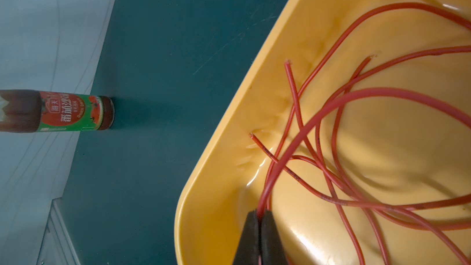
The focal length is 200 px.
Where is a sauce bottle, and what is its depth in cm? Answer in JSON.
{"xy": [79, 112], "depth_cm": 27.9}
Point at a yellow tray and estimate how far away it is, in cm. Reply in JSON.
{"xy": [413, 157], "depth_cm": 12.3}
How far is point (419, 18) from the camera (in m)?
0.121
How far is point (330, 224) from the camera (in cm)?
14.6
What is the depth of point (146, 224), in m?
0.264
